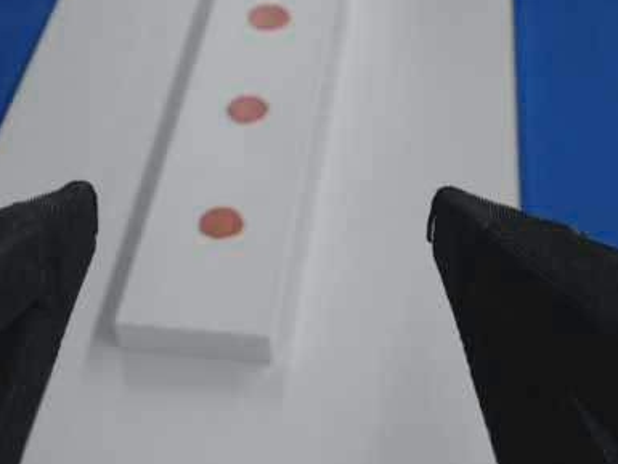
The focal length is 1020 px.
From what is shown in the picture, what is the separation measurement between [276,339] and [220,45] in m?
0.149

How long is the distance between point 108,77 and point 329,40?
0.102 m

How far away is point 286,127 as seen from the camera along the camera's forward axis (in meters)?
0.404

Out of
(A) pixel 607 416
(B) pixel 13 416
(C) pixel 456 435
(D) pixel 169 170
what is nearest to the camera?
(A) pixel 607 416

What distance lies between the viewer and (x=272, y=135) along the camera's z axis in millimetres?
401

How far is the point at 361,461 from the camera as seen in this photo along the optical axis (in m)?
0.328

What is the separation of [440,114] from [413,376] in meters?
0.130

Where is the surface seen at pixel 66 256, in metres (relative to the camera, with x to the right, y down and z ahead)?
(-0.036, 0.004, 0.150)

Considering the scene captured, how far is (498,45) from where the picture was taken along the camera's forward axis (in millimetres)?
459

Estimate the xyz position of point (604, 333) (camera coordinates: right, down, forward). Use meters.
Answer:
(0.028, 0.010, 0.101)

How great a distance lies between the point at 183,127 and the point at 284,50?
0.199 ft

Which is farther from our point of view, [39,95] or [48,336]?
[39,95]

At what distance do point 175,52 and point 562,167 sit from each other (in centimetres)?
18.0

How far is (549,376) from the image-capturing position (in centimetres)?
13.5

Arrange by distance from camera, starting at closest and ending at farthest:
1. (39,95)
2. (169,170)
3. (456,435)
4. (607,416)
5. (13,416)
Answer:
(607,416), (13,416), (456,435), (169,170), (39,95)

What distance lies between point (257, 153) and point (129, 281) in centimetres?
7.5

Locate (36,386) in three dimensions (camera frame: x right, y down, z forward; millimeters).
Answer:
(-38, 21, 141)

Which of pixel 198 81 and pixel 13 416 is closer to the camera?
pixel 13 416

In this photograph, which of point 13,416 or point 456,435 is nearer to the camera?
point 13,416

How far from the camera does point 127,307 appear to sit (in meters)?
0.348

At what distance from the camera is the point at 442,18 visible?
473 millimetres

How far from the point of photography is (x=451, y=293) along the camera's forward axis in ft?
0.515

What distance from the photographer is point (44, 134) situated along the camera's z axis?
0.434 meters
